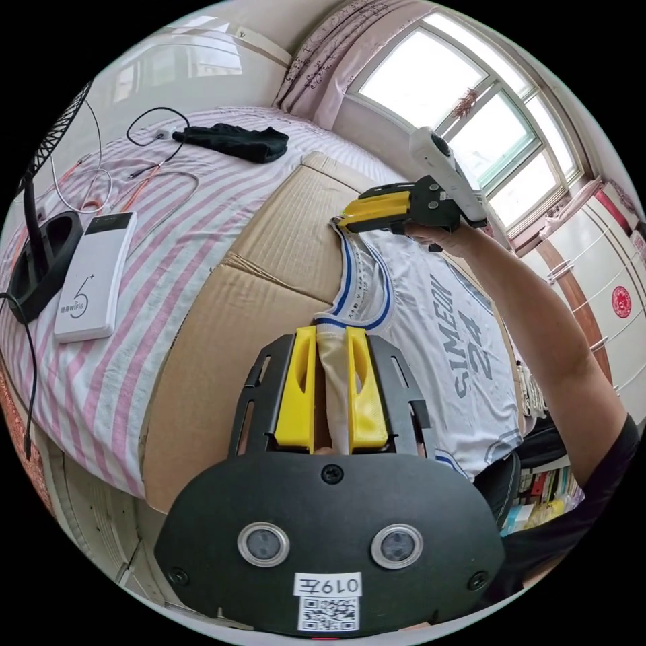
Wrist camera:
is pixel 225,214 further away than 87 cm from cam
No.
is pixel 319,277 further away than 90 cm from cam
No.
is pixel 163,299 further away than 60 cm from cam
No.
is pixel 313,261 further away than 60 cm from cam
No.
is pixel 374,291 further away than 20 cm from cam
Yes.
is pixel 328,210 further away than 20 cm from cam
Yes.
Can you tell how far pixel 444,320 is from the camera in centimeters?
56.3 cm.
